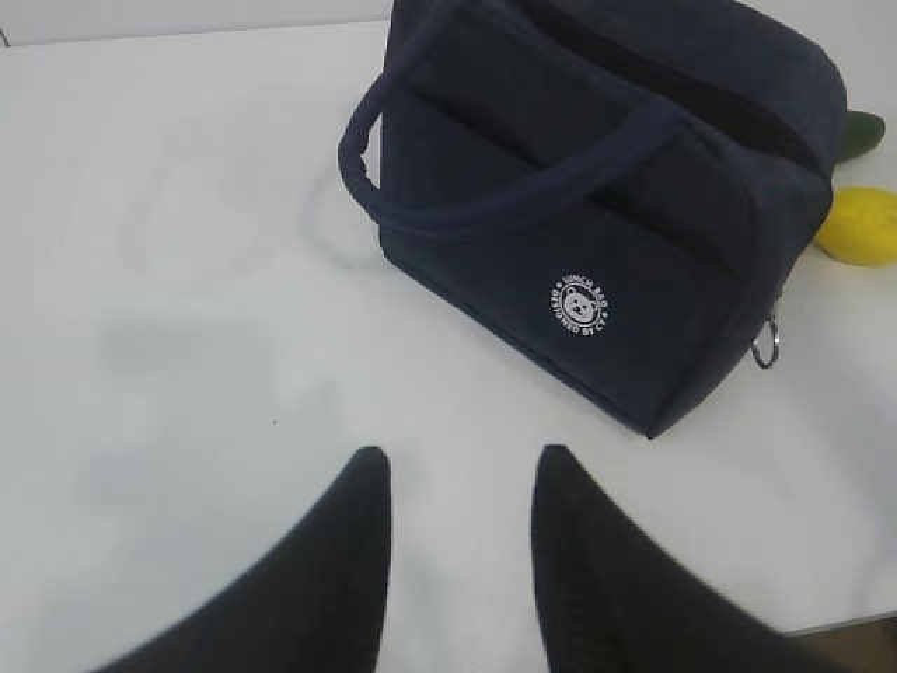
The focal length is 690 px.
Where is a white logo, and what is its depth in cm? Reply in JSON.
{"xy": [578, 302], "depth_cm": 38.5}
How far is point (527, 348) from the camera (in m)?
0.443
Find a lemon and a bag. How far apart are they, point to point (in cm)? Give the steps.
Lemon: at (858, 234), depth ~ 49.7 cm
Bag: at (606, 168), depth ~ 30.1 cm
Offset across the image ~ 22.4 cm
Depth offset = 49.7 - 30.1 = 19.6 cm
Distance = sqrt(offset across the image**2 + depth offset**2) = sqrt(22.4**2 + 19.6**2) = 29.8 cm
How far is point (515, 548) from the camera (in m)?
0.375
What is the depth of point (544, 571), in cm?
10.5
